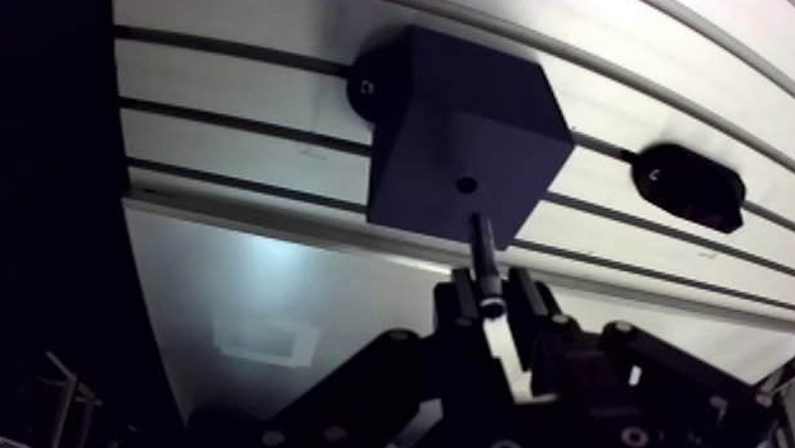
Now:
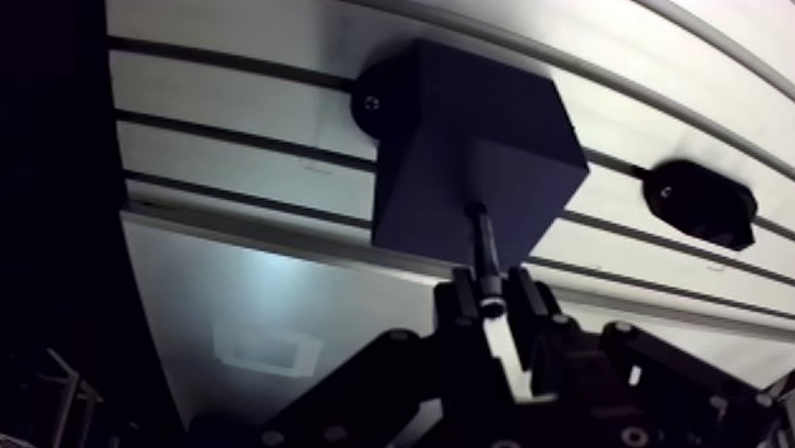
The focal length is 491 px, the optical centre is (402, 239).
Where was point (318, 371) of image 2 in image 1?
[316, 362]
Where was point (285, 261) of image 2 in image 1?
[283, 247]
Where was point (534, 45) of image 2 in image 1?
[522, 30]
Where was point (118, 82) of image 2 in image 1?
[123, 70]
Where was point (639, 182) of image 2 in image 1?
[628, 166]
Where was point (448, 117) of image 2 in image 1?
[438, 95]
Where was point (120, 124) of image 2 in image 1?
[123, 111]
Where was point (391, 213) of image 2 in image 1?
[383, 192]
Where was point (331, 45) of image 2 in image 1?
[327, 32]
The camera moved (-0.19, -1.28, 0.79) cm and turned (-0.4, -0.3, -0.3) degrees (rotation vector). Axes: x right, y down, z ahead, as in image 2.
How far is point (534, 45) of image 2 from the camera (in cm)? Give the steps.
In image 1: (522, 30)
Lens distortion: too large to triangulate
Depth ≈ 22.4 cm
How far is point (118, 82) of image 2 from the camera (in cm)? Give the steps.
In image 1: (123, 70)
Lens distortion: too large to triangulate
Depth ≈ 23.1 cm
